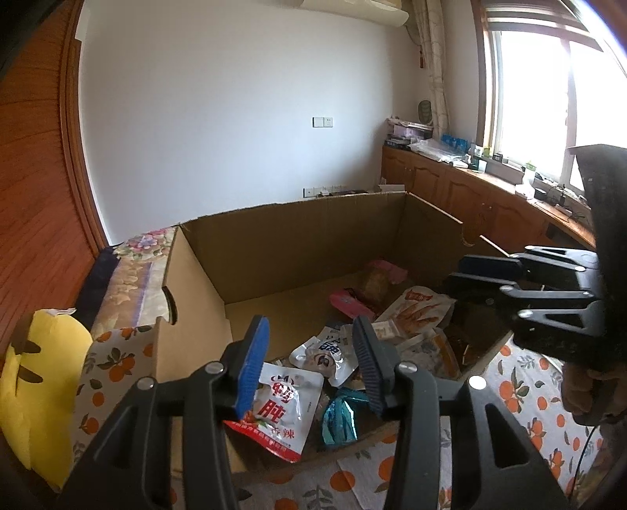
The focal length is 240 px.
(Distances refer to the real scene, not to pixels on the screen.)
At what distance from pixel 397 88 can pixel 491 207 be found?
4.623 feet

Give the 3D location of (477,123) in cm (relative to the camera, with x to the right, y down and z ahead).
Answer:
(127.4, -105.5, 130.1)

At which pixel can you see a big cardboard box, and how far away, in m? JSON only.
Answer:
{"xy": [297, 251], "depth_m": 0.300}

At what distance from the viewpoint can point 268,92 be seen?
1.455m

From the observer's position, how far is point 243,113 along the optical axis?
1.489 metres

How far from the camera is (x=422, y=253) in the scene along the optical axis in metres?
0.310

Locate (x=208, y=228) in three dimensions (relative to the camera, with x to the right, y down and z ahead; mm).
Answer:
(-113, -35, 245)

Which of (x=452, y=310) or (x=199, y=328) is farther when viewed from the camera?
(x=452, y=310)

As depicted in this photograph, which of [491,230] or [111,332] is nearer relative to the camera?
[111,332]

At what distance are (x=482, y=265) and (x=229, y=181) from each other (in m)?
1.878

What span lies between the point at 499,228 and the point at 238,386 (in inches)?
60.50

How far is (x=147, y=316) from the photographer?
1.833ft

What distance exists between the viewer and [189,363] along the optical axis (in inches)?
5.35

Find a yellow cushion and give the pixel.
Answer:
[34,392]

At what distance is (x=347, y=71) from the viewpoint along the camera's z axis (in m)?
1.508

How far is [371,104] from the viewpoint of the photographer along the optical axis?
1731mm

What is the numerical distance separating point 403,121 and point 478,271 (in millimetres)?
2043

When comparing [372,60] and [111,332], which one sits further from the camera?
[372,60]

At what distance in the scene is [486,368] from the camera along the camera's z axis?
0.210m
